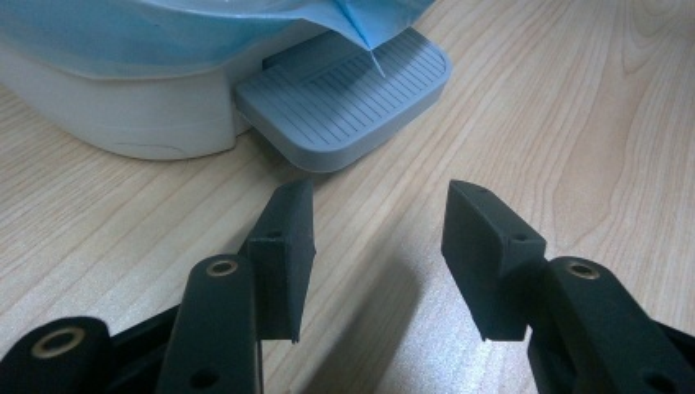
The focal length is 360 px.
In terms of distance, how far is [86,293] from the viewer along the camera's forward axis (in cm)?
9.7

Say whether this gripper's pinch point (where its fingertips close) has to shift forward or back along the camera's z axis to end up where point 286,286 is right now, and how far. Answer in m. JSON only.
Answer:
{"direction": "back", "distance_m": 0.043}

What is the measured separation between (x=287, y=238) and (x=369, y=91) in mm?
59

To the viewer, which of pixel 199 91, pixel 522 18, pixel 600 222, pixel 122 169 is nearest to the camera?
pixel 199 91

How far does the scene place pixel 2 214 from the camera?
104 millimetres

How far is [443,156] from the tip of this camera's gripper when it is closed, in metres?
0.045

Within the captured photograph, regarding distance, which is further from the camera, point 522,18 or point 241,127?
point 522,18

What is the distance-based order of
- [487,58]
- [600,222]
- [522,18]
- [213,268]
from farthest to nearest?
[522,18] → [487,58] → [600,222] → [213,268]

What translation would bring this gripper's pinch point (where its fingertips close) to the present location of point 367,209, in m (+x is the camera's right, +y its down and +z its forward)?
(-0.002, -0.003, 0.010)

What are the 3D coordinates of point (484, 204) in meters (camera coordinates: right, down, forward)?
(0.031, 0.002, 0.081)

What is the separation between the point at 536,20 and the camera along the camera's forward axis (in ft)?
0.650

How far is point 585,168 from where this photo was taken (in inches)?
5.88

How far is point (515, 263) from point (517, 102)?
0.390 feet

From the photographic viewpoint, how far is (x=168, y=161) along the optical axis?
120 mm

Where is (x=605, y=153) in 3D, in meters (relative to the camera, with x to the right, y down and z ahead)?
(0.114, -0.019, 0.156)

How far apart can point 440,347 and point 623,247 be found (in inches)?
3.36

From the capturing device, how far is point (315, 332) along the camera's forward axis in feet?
0.335

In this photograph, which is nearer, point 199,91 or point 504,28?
point 199,91

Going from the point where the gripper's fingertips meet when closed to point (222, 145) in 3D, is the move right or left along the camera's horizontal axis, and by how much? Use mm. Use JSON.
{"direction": "left", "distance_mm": 51}

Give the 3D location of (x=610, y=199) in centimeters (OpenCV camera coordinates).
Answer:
(10.7, 0.1, 14.3)

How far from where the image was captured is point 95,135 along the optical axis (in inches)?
4.12

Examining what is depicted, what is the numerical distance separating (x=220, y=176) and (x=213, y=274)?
6.4 centimetres

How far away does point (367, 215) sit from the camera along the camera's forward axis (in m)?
0.123

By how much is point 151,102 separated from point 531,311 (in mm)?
100

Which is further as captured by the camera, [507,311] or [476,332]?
[476,332]

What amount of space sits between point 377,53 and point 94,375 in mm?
109

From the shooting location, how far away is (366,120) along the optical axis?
0.103m
